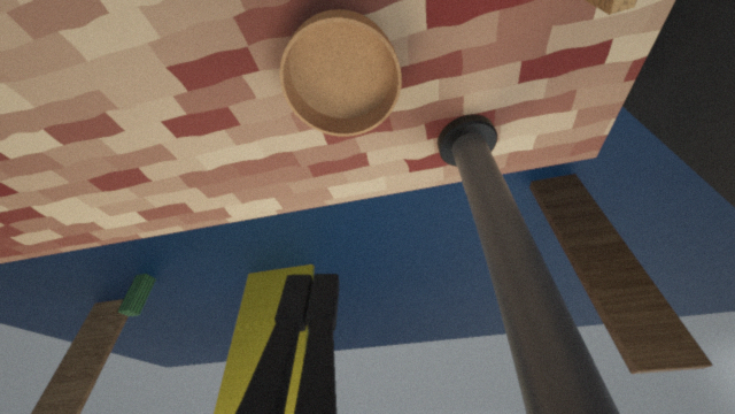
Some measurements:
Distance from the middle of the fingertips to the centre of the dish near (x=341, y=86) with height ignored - 72 millimetres
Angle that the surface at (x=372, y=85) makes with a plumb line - 90 degrees
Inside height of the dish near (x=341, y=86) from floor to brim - 34 millimetres
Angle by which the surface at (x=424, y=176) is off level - 0 degrees
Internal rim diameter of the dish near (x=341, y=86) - 139 millimetres
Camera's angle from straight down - 50 degrees
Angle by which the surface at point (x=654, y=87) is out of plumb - 0 degrees
